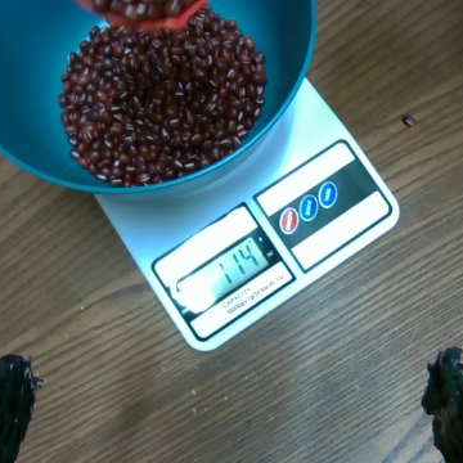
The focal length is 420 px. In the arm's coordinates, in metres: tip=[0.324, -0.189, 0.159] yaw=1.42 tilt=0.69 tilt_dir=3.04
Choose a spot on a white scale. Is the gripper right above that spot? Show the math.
White scale: pixel (233, 245)
Going straight down, the gripper lands at: (245, 350)
Error right in the image ≈ -0.007 m
Error up in the image ≈ 0.062 m
Image right, in the arm's axes = (cos(yaw), sin(yaw)) = (cos(1.42), sin(1.42)) = (0.150, 0.989)
Image up, in the arm's axes = (-sin(yaw), cos(yaw)) = (-0.989, 0.150)
Move = error right × image right + error up × image up = -0.007 × (0.150, 0.989) + 0.062 × (-0.989, 0.150) = (-0.062, 0.002) m
Goal = tip + move = (0.324, -0.189) + (-0.062, 0.002) = (0.262, -0.187) m
Distance to move = √((-0.062)² + 0.002²) = 0.062 m
Lined up (within 0.02 m)? 0.062 ≥ 0.02, so no
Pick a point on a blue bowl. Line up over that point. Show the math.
Blue bowl: pixel (13, 36)
Going straight down, the gripper lands at: (245, 350)
Error right in the image ≈ -0.120 m
Error up in the image ≈ 0.160 m
Image right, in the arm's axes = (cos(yaw), sin(yaw)) = (cos(1.42), sin(1.42)) = (0.150, 0.989)
Image up, in the arm's axes = (-sin(yaw), cos(yaw)) = (-0.989, 0.150)
Move = error right × image right + error up × image up = -0.120 × (0.150, 0.989) + 0.160 × (-0.989, 0.150) = (-0.176, -0.095) m
Goal = tip + move = (0.324, -0.189) + (-0.176, -0.095) = (0.148, -0.284) m
Distance to move = √((-0.176)² + (-0.095)²) = 0.200 m
Lined up already (within 0.02 m)? 0.200 ≥ 0.02, so no
